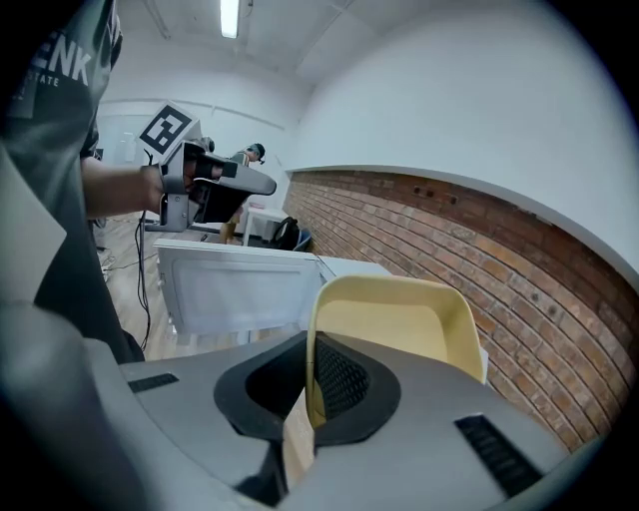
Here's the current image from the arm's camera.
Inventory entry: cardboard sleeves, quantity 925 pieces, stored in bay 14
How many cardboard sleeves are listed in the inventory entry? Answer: The entry lists 925 pieces.
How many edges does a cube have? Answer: A cube has 12 edges.
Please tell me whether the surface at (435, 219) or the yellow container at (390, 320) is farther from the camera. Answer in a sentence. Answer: The surface at (435, 219) is farther.
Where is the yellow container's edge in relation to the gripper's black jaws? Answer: Between the jaws
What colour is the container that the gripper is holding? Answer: The container is pale yellow.
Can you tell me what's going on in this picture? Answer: A gripper holds the edge of an open container in a white-walled room with a partly brick wall, while someone beside it holds a device with a black-and-white square marker and another person is in the background.
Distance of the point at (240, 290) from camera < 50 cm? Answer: Yes.
